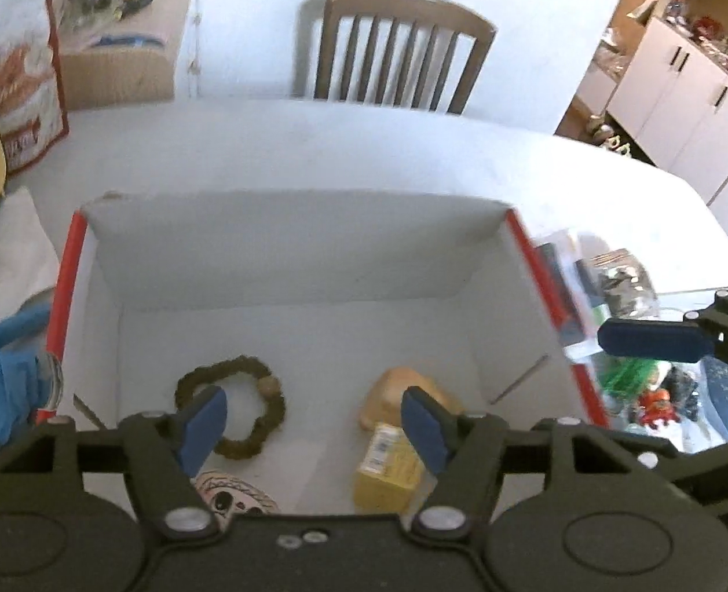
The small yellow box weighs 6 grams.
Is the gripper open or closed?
The gripper is open.
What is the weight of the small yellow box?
The small yellow box weighs 6 grams.
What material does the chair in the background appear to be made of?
Wood
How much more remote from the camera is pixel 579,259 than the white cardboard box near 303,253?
5.6 centimetres.
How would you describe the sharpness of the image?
The image is somewhat soft and grainy, with limited fine detail.
